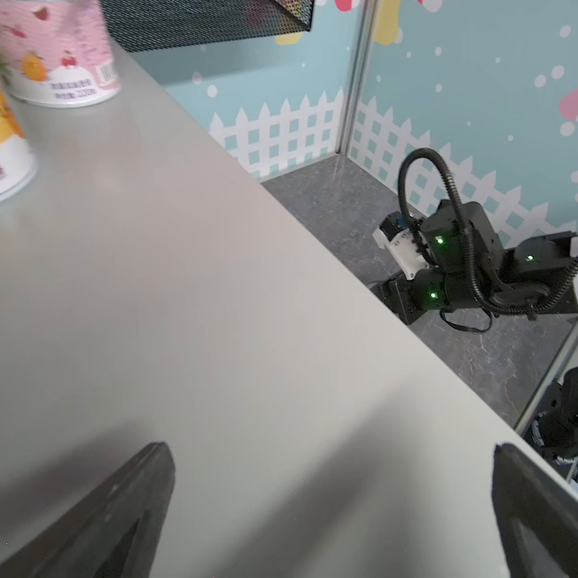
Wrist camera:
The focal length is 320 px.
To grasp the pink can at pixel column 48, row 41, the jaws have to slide left.
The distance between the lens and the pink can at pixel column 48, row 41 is 20.5 centimeters.
